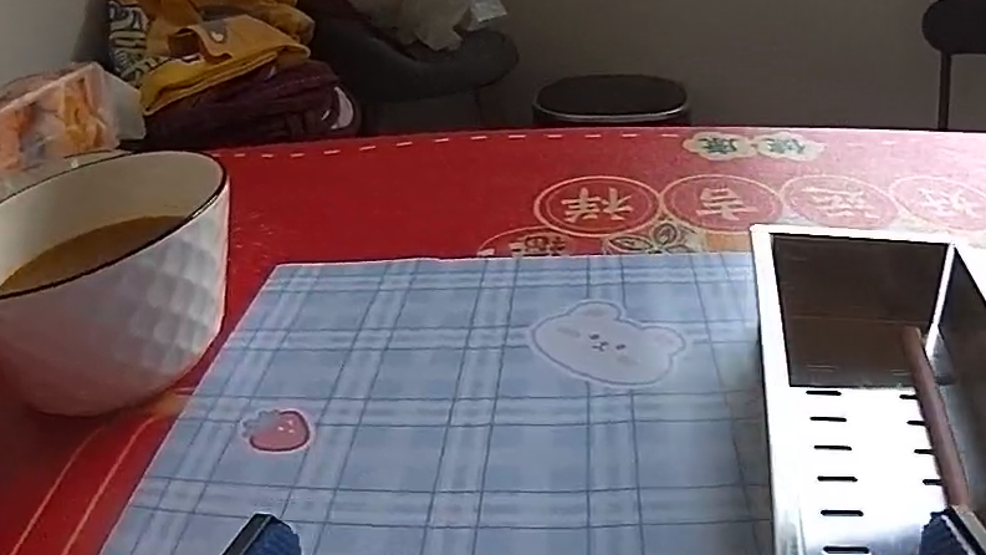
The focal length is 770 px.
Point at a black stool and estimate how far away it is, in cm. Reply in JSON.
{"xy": [580, 100], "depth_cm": 111.4}
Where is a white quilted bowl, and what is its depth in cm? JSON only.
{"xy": [96, 341], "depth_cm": 24.4}
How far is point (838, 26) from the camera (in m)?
1.201
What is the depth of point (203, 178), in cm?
32.2
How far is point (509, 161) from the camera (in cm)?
51.1
